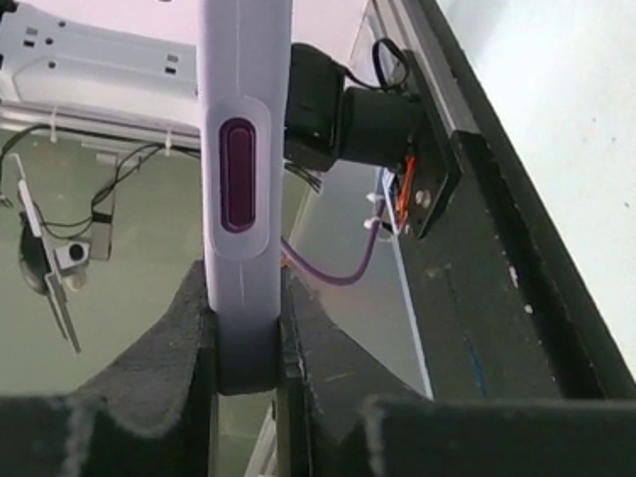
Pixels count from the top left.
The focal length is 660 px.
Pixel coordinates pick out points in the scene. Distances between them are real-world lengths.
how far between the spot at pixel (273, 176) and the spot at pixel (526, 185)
12.6 in.
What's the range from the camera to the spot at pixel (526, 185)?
15.6 in.
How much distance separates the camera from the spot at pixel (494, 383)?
15.3 in.
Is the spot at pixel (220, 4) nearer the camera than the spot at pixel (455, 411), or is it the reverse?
The spot at pixel (455, 411).
